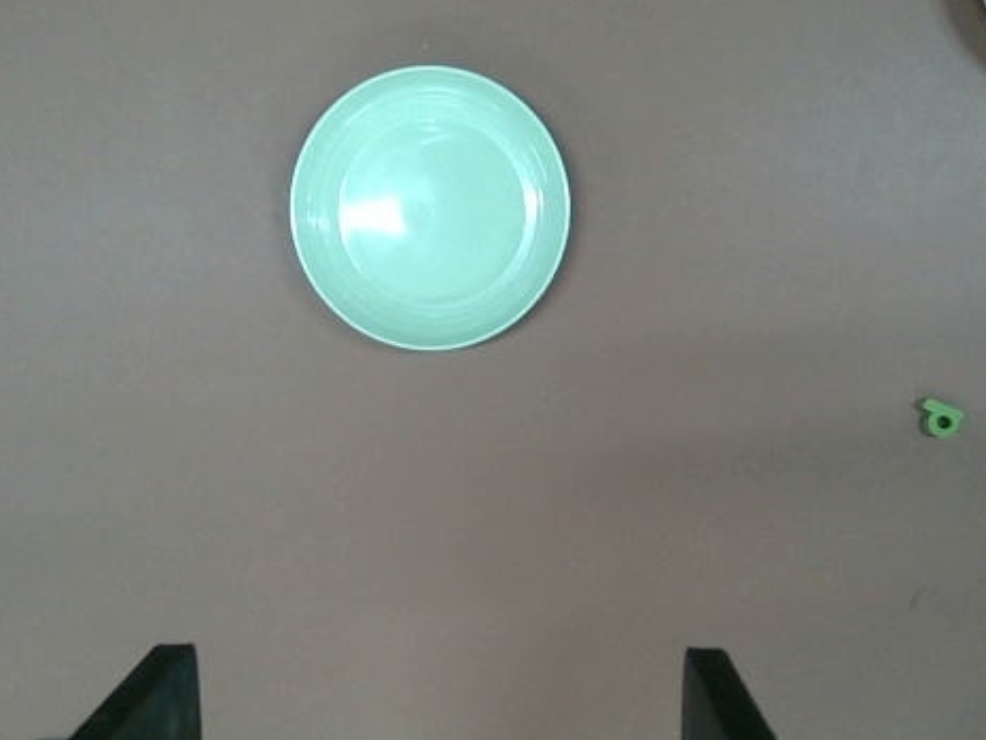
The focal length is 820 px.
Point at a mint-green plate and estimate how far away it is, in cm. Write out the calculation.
Pixel: (431, 194)
Opposite edges: (430, 66), (430, 348)
Span in the image = 348 - 66 = 282 px
Real span ~ 19.9 cm
Depth = focal length * real span / span in the image = 820 * 19.9 / 282 = 57.9 cm
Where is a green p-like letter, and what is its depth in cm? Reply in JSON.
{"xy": [940, 423], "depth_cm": 63.3}
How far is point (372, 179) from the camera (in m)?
0.601
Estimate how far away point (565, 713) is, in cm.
66.5
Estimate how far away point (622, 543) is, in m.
0.646
